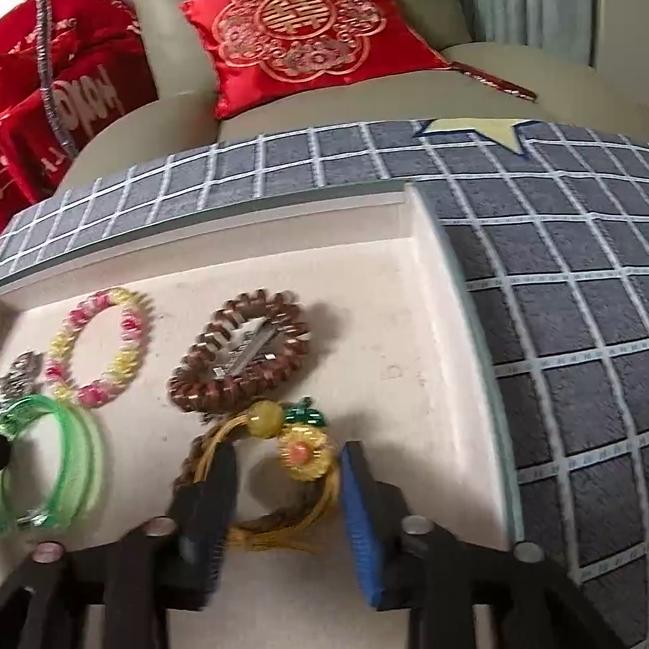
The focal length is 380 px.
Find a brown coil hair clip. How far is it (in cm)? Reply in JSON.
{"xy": [204, 386], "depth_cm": 14.2}
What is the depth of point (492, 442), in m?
0.09
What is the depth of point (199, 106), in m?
0.59
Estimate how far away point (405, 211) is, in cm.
16.0
